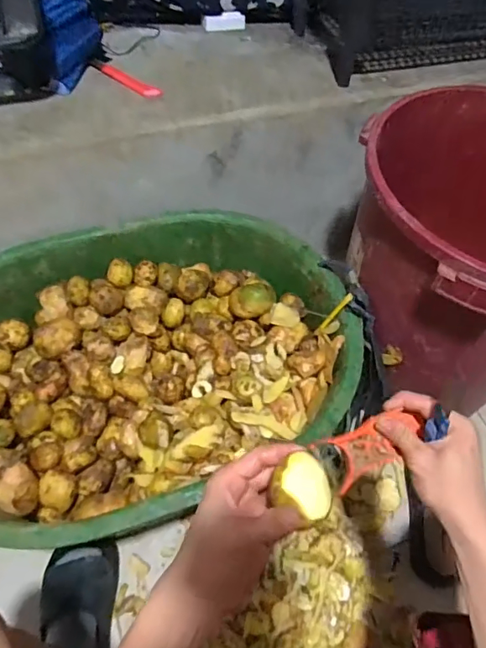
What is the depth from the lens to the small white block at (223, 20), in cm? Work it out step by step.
Edges: (202, 23), (245, 20)
Real size parallel to the image plane ~ 9.7 cm
Size in pixels = sqrt((245 - 202)**2 + (23 - 20)**2) = 43 px
Focal length ~ 480 px
Distance from the camera = focal length * real size / size in pixels = 480 * 9.7 / 43 = 108.3 cm
